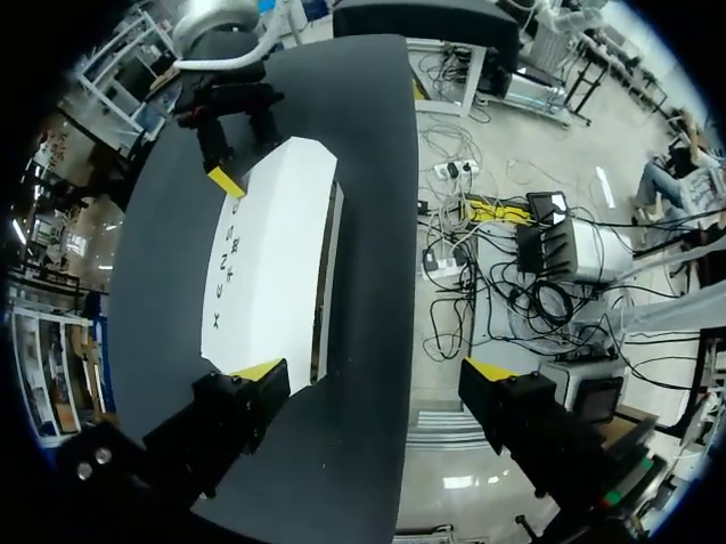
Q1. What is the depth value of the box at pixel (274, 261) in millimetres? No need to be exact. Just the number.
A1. 146

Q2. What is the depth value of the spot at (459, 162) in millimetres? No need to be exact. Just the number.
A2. 1058

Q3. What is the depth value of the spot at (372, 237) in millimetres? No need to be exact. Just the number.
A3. 252

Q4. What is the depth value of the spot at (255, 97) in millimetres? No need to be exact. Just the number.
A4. 172

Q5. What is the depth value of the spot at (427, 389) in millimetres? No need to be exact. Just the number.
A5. 889

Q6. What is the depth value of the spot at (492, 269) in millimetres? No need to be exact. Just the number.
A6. 860

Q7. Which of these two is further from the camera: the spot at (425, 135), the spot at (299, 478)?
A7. spot at (425, 135)

